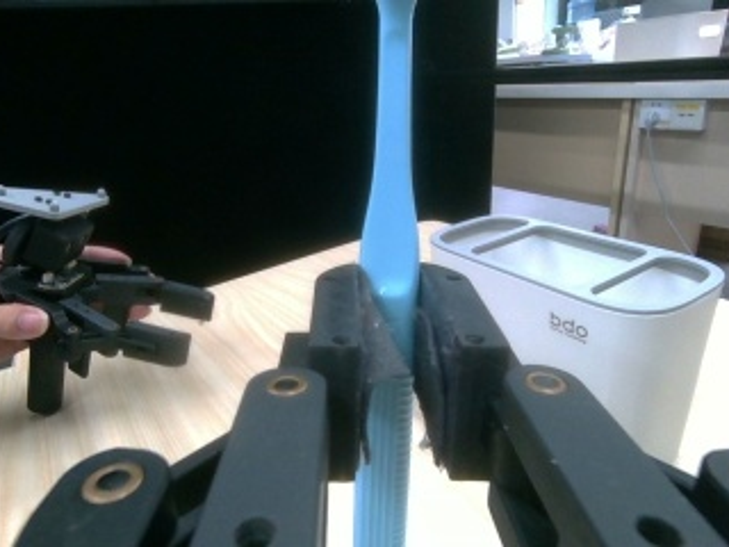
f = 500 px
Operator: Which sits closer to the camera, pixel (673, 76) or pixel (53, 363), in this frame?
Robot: pixel (53, 363)
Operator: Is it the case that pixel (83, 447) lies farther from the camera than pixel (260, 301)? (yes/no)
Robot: no
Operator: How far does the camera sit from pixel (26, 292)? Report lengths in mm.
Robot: 303
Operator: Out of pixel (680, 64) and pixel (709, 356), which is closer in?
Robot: pixel (709, 356)
